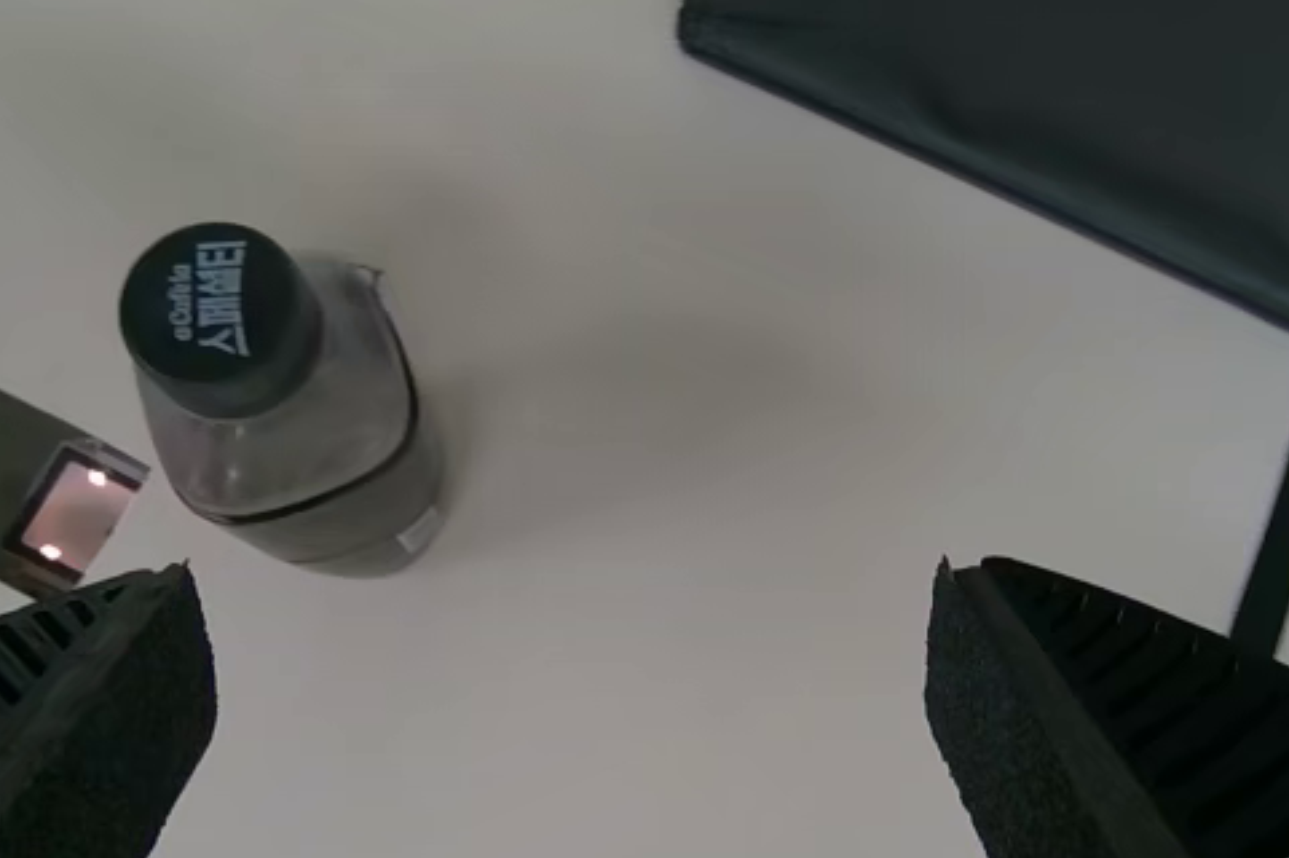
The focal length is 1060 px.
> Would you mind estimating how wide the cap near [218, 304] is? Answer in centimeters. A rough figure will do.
4
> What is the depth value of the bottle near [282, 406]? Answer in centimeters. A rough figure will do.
23
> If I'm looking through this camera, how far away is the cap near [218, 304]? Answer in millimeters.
217
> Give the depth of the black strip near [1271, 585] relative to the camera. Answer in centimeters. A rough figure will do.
39
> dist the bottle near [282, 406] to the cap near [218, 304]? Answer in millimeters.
26
